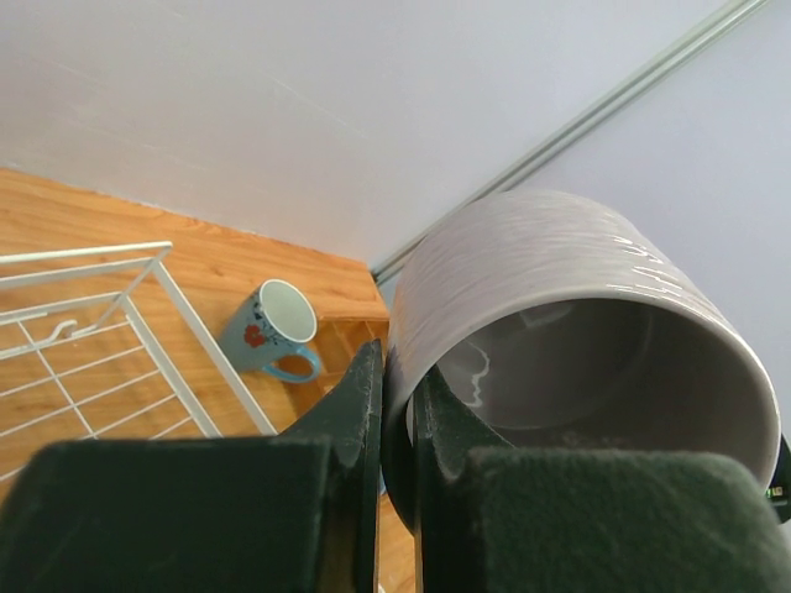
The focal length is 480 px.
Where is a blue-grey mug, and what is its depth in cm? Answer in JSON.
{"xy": [273, 326], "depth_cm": 51.0}
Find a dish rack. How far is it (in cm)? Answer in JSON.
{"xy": [119, 315], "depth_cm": 49.0}
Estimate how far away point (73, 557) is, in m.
0.029
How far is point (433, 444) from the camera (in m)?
0.078
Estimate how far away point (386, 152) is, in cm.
73.1
